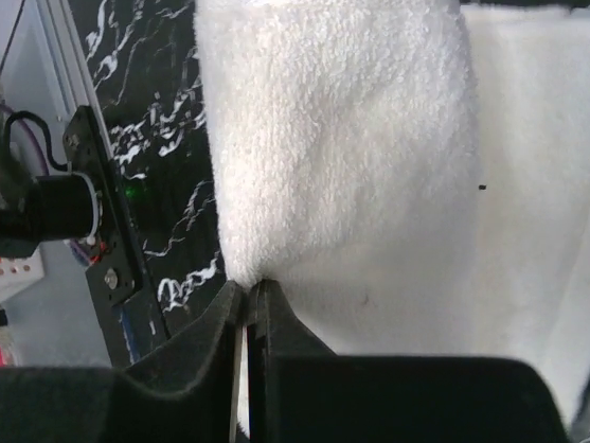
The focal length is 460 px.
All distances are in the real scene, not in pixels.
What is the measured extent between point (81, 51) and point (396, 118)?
0.422 metres

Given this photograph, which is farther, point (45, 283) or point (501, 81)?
point (45, 283)

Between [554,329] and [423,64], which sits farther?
[554,329]

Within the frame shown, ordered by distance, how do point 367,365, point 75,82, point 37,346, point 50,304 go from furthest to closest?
1. point 37,346
2. point 50,304
3. point 75,82
4. point 367,365

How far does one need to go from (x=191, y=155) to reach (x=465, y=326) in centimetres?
23.3

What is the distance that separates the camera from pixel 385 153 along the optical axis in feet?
0.492

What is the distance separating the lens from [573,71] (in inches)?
6.76

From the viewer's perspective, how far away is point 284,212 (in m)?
0.140

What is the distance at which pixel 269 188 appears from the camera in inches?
5.42

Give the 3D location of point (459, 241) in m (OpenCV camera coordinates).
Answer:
(0.060, 0.007, 0.171)

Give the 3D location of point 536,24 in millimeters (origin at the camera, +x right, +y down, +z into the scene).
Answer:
(91, -74, 179)

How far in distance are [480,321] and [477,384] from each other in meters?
0.172

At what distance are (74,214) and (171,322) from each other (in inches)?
5.33

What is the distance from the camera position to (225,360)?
0.091 meters

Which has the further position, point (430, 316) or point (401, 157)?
point (430, 316)

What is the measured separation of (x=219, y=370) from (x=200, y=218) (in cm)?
26.5

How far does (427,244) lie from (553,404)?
0.442 ft

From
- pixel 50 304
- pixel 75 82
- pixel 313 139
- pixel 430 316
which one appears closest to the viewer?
pixel 313 139

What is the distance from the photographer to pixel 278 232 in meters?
0.140

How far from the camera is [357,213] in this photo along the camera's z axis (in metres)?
0.149

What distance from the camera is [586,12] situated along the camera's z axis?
0.170m

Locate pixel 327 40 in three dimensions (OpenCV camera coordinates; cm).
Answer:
(0.9, -5.2, 13.4)

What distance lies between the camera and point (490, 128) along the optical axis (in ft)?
0.609
